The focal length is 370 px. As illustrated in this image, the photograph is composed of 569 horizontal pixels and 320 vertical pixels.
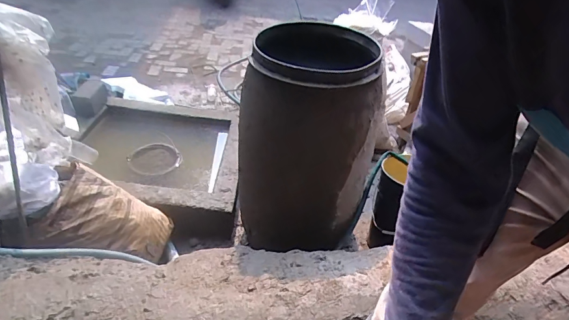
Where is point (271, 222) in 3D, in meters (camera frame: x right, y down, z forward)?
(-0.046, 0.223, 1.310)

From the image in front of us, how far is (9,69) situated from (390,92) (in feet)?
6.375

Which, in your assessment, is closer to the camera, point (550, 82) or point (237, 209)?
point (550, 82)

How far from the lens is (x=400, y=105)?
2288 millimetres

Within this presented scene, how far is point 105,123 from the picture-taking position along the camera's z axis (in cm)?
203.2

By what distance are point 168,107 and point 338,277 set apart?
162.6 cm

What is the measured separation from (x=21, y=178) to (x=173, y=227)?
0.596 metres

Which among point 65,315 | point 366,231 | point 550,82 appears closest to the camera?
point 550,82

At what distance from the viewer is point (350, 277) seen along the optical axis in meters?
0.904

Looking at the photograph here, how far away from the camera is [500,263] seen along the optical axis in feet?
1.848

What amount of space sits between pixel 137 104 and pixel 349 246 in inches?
56.70

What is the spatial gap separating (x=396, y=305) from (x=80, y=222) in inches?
44.07

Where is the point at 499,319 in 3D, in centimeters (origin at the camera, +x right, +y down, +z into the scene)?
(52.5, 38.9, 89.4)

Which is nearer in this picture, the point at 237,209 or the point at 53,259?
the point at 53,259

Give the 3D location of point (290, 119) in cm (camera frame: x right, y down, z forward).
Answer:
(1.7, -12.5, 112.6)

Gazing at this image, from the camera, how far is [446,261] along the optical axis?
1.247 ft

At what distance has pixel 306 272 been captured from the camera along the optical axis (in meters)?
0.945

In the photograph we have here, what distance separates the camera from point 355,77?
1024mm

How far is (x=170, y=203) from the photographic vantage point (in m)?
1.523

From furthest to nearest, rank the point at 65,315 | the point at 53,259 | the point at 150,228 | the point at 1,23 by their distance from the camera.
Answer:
the point at 150,228, the point at 53,259, the point at 1,23, the point at 65,315

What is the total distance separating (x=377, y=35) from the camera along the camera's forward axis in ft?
6.245

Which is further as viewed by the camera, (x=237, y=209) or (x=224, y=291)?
(x=237, y=209)

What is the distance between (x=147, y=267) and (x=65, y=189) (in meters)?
0.384
